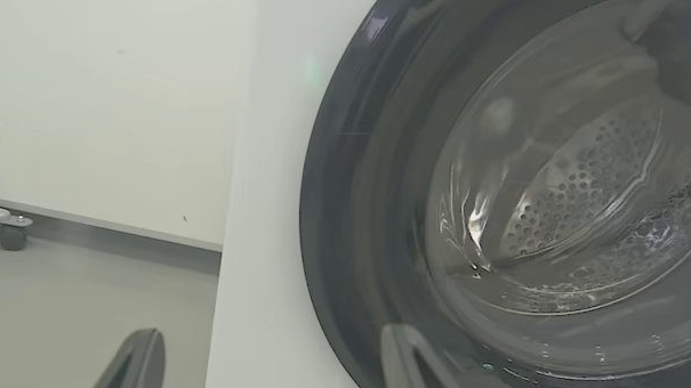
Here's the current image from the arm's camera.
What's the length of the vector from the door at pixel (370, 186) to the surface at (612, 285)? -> 20.0 centimetres
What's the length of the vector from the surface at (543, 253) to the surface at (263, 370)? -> 22.3 centimetres
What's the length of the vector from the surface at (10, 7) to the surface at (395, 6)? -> 68.9 centimetres
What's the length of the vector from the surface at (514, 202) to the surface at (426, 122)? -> 10.4 centimetres
